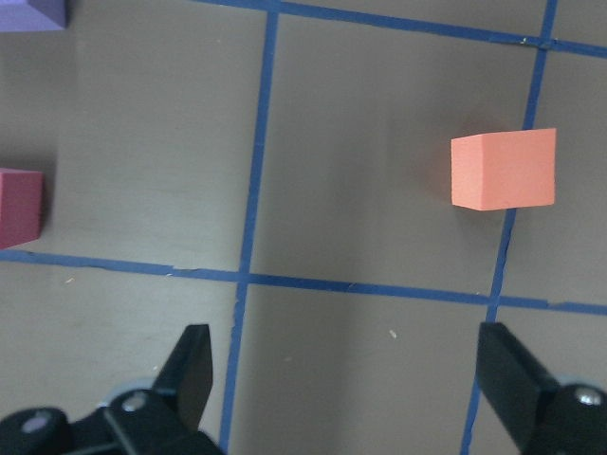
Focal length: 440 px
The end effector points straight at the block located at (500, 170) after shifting 13.2 centimeters right and 4.2 centimeters up.
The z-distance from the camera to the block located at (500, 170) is 34.7 centimeters.
